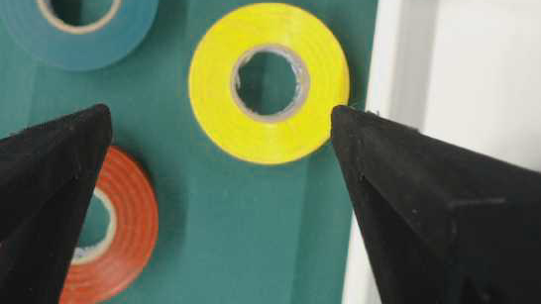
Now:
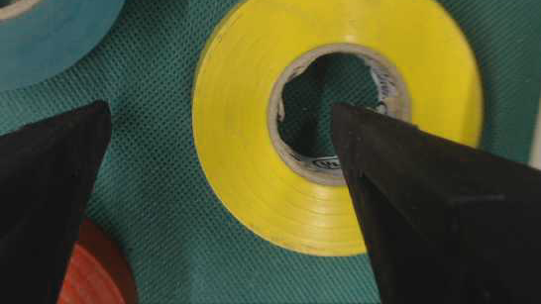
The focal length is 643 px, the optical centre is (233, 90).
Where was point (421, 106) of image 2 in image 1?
[315, 78]
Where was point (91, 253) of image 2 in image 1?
[133, 162]
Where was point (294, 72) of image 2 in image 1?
[244, 60]
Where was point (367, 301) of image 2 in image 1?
[293, 201]
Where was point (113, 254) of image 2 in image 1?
[143, 168]
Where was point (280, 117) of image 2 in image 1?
[238, 86]
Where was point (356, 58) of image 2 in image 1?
[281, 56]
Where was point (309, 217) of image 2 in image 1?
[254, 140]
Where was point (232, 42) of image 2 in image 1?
[210, 43]
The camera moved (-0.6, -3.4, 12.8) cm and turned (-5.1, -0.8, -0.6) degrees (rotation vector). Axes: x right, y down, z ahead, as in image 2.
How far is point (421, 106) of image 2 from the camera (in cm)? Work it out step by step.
Match in image 1: (315, 78)
Lens distortion: small
With the camera's turn undone = (315, 78) rotated by (5.1, 0.8, 0.6) degrees = (325, 21)
Disparity in x = 325 - 421 = -96 px
Pixels from centre = 325 - 233 = 92 px
Depth = (focal length * move right - pixels from centre * move ahead) / disparity = (643 * (-0.6) - 92 * 12.8) / (-96) = (-385.8 - 1177.6) / (-96) = -1563.4 / (-96) = 16.3 cm
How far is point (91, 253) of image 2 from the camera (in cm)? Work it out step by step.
Match in image 1: (133, 162)
Lens distortion: small
With the camera's turn undone = (133, 162) rotated by (5.1, 0.8, 0.6) degrees = (142, 103)
Disparity in y = 103 - 253 = -150 px
Pixels from centre = 103 - 90 = 13 px
Depth = (focal length * move down - pixels from centre * move ahead) / disparity = (643 * (-3.4) - 13 * 12.8) / (-150) = (-2186.2 - 166.4) / (-150) = -2352.6 / (-150) = 15.7 cm
